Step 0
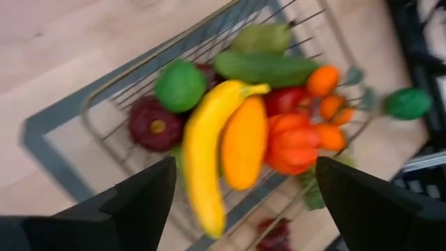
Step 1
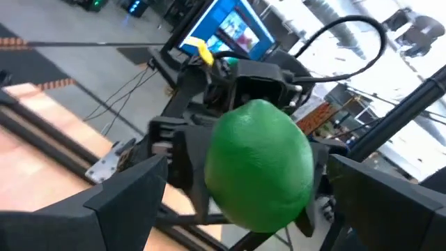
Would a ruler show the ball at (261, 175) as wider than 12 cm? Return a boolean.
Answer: false
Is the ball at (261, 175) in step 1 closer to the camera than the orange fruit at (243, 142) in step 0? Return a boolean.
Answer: true
